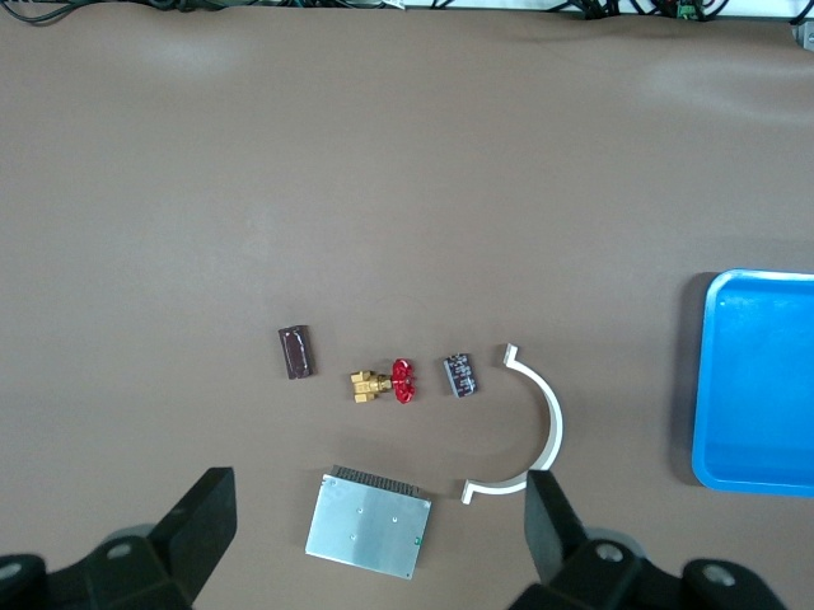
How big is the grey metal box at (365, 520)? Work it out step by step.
Real size ≈ 12.7 cm
Edge pixels: (316, 508), (422, 535)
Size in the image = sqrt((422 - 316)^2 + (535 - 508)^2) = 109 px
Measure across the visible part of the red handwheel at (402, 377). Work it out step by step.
Real size ≈ 5.1 cm
Edge pixels: (401, 358), (404, 403)
Size in the image = sqrt((404 - 401)^2 + (403 - 358)^2) = 45 px
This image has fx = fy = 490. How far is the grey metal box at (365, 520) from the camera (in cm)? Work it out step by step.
Depth = focal length * real size / size in the image = 490 * 12.7 / 109 = 57.1 cm
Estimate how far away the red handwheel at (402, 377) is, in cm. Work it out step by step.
Depth = focal length * real size / size in the image = 490 * 5.1 / 45 = 55.5 cm
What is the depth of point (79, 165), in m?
0.600
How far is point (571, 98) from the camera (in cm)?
59.6
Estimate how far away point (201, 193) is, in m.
0.601
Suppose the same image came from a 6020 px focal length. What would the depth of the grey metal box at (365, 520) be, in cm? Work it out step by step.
Depth = focal length * real size / size in the image = 6020 * 12.7 / 109 = 701.4 cm
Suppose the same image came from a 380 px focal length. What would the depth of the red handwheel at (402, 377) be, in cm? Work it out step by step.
Depth = focal length * real size / size in the image = 380 * 5.1 / 45 = 43.1 cm
